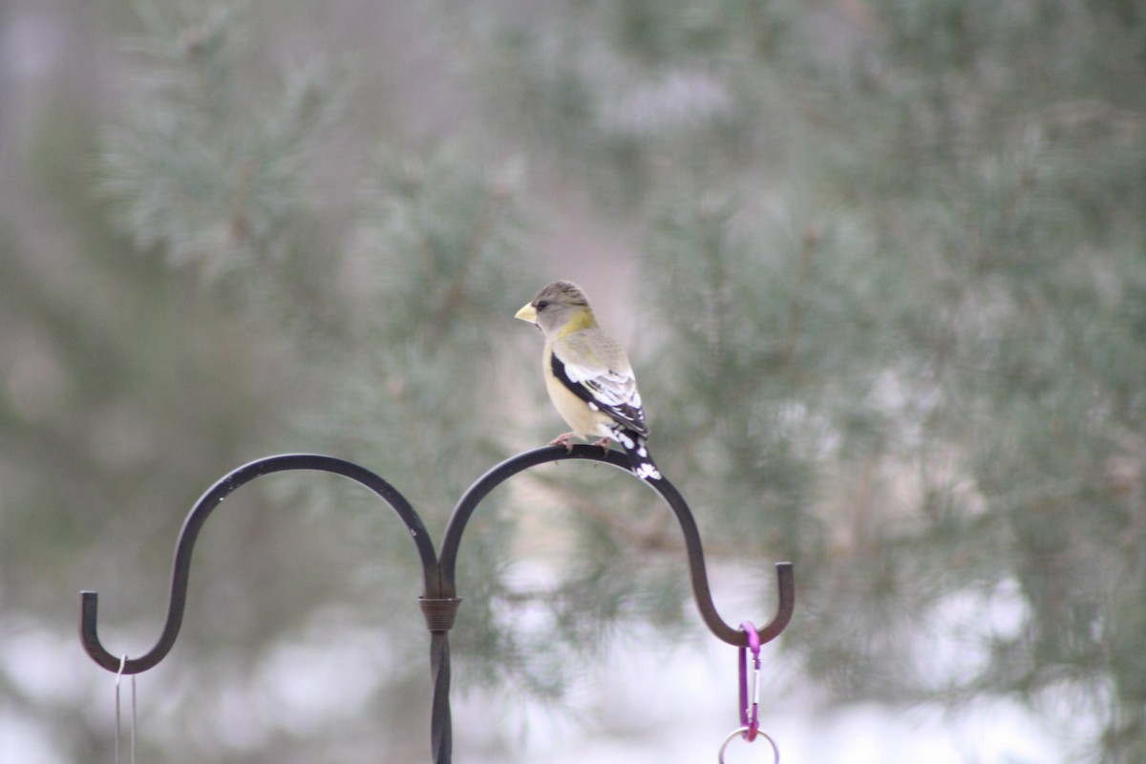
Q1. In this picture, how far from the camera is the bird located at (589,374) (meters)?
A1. 1.22

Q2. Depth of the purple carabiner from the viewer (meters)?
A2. 1.10

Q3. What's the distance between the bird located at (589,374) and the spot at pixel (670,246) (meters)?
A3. 0.33

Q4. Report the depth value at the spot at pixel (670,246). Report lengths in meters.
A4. 1.52

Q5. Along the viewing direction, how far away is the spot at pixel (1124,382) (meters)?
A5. 1.44

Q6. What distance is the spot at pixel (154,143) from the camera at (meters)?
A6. 1.49

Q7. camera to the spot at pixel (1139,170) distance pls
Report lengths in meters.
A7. 1.55

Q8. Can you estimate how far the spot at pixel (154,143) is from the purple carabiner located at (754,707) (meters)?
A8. 0.76

